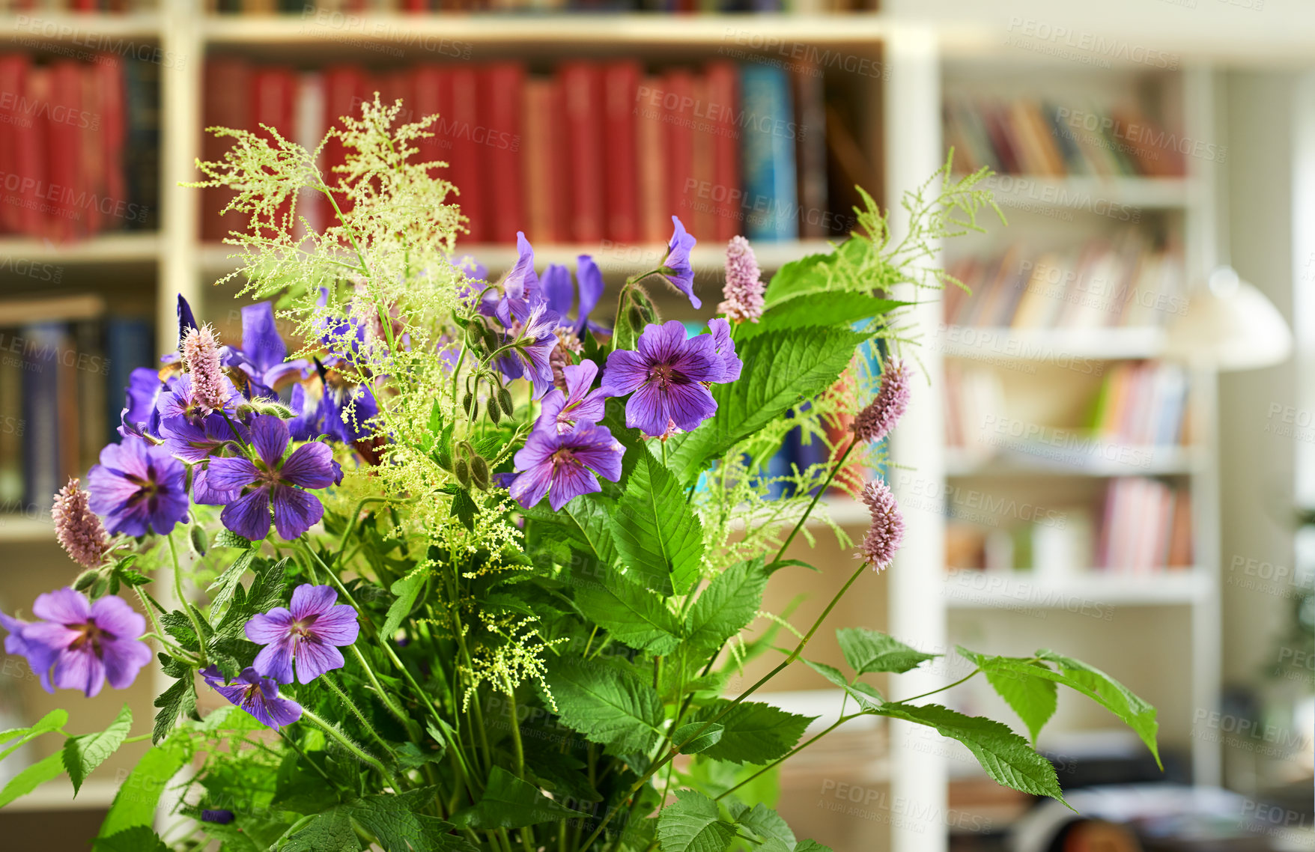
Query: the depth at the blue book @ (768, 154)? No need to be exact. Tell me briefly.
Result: 6 ft from the camera.
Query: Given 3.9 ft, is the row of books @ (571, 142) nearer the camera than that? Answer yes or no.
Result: No
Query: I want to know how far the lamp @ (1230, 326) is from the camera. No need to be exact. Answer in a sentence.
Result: The depth is 7 ft.
